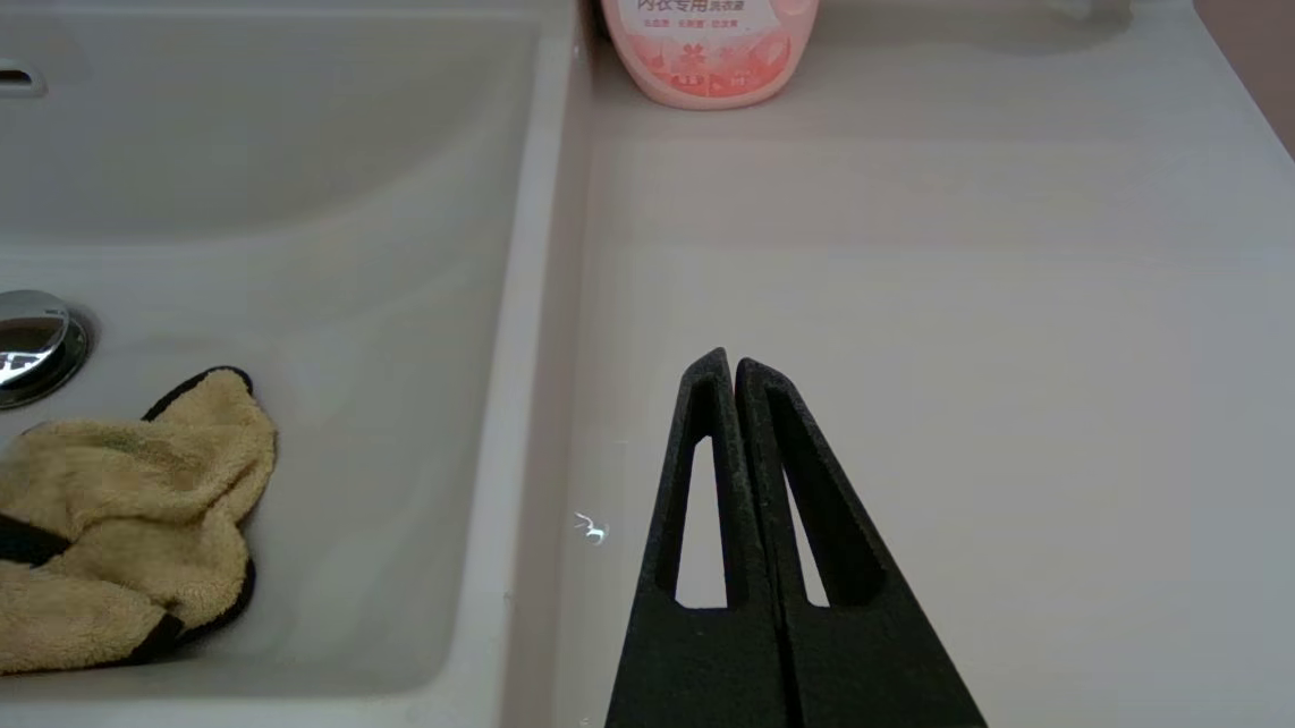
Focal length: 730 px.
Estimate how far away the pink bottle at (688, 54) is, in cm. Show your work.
Actual size ≈ 9.5 cm
Edge pixels: (617, 54), (802, 54)
Size in the image = 802 - 617 = 185 px
Distance = focal length * actual size / size in the image = 730 * 9.5 / 185 = 37.5 cm
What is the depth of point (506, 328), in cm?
25.9
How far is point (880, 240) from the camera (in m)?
0.349
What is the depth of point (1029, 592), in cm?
26.4
